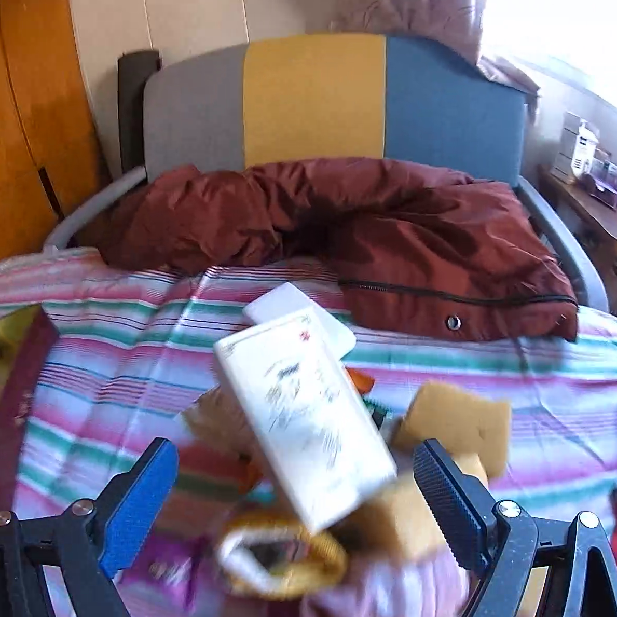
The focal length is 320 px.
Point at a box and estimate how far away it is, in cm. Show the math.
Pixel: (323, 454)
Endpoints: (254, 444), (354, 388)
Apparent size = sqrt((354 - 254)**2 + (444 - 388)**2) = 115 px
Actual size ~ 5.3 cm
Depth = focal length * actual size / apparent size = 320 * 5.3 / 115 = 14.7 cm
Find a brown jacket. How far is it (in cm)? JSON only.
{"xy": [439, 253], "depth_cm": 28.0}
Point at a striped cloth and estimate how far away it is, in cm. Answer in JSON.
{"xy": [130, 358], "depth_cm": 29.5}
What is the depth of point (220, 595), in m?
0.160
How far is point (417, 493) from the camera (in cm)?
13.7
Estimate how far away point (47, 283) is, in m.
0.421
